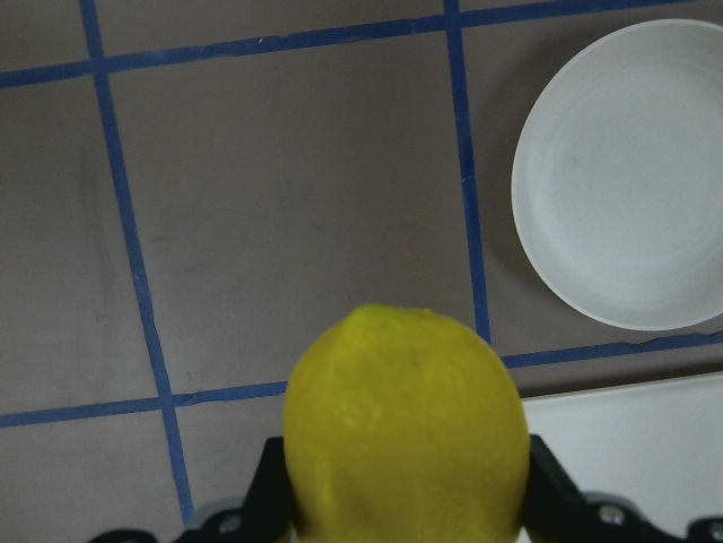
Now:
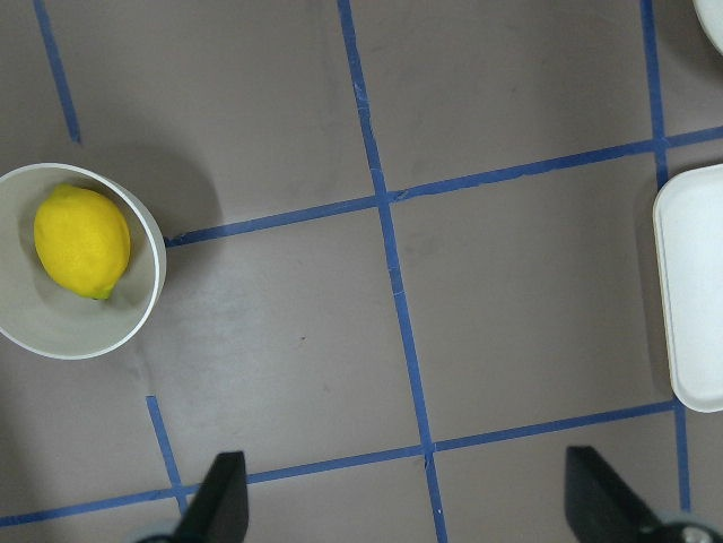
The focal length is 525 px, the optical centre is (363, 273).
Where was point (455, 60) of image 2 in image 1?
[252, 259]
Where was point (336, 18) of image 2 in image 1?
[113, 202]
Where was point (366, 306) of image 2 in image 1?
[148, 515]
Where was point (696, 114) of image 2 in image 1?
[528, 337]
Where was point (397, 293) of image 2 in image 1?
[183, 505]
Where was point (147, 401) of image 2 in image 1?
out of view
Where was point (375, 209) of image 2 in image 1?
[159, 413]
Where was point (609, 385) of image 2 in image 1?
out of view
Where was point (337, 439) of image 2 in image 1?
out of view
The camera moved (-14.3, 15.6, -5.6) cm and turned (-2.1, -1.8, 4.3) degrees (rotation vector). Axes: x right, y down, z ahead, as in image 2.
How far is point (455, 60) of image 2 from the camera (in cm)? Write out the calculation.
Same point in image 1: (252, 259)
Lens distortion: small
Without the rotation = (252, 259) rotated by (2.1, 1.8, -4.3) degrees = (268, 248)
Disparity in y = 248 - 60 = 188 px
Pixels from centre = 248 - 273 = -25 px
Depth = (focal length · move down - pixels from centre · move ahead) / disparity = (525 · 15.6 - (-25) · (-5.6)) / 188 = (8190 - 140) / 188 = 8050 / 188 = 42.8 cm
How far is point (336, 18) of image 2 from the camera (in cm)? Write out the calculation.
Same point in image 1: (113, 202)
Lens distortion: small
Without the rotation = (113, 202) rotated by (2.1, 1.8, -4.3) degrees = (126, 202)
Disparity in x = 126 - 336 = -210 px
Pixels from centre = 126 - 363 = -237 px
Depth = (focal length · move right - pixels from centre · move ahead) / disparity = (525 · (-14.3) - (-237) · (-5.6)) / (-210) = (-7507.5 - 1327.2) / (-210) = -8834.7 / (-210) = 42.1 cm
